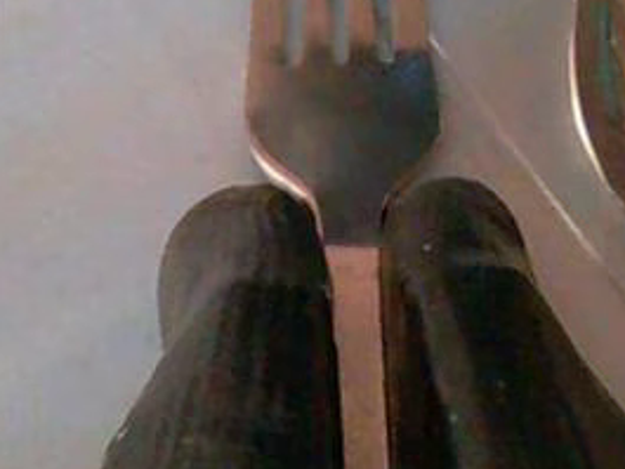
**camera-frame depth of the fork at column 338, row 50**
Roughly 4.6 in.

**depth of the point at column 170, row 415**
Roughly 2.6 in.

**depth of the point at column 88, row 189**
Roughly 4.3 in.

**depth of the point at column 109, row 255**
Roughly 4.1 in.

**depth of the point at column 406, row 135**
Roughly 4.4 in.

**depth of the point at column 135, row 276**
Roughly 4.1 in.

